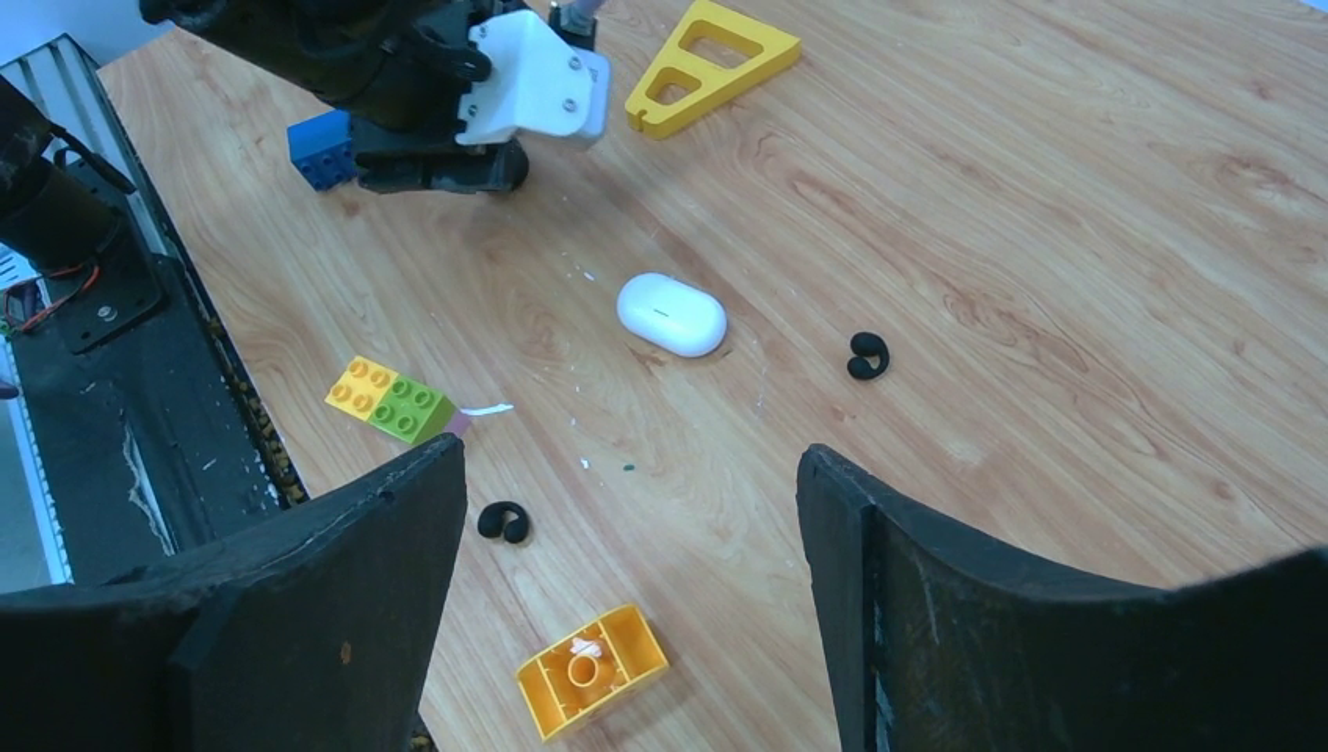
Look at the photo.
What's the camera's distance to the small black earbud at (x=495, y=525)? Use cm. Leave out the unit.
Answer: 35.3
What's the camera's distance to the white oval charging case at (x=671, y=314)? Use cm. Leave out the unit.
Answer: 38.0
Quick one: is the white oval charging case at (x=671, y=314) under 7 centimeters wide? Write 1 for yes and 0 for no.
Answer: 1
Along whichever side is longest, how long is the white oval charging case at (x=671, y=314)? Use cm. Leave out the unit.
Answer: 6.7
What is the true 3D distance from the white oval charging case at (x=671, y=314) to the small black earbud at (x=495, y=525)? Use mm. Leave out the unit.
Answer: 149
